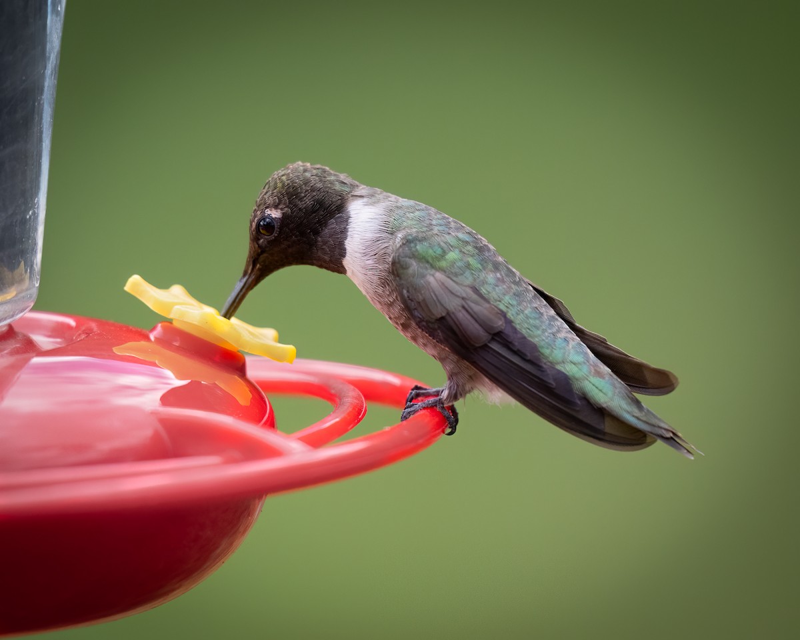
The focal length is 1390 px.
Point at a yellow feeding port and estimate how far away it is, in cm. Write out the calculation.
Pixel: (208, 321)
Opposite edges: (125, 283), (293, 359)
Apparent span = sqrt((293 - 125)^2 + (359 - 283)^2) = 184 px
Actual span ≈ 2.5 cm
Depth = focal length * actual span / apparent span = 1390 * 2.5 / 184 = 18.9 cm
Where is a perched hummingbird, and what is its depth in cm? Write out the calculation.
Pixel: (456, 307)
Opposite edges: (261, 191), (693, 447)
Apparent span = sqrt((693 - 261)^2 + (447 - 191)^2) = 502 px
Actual span ≈ 8.1 cm
Depth = focal length * actual span / apparent span = 1390 * 8.1 / 502 = 22.4 cm
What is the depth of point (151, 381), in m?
0.169
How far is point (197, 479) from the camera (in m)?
0.148
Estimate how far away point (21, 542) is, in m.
0.154
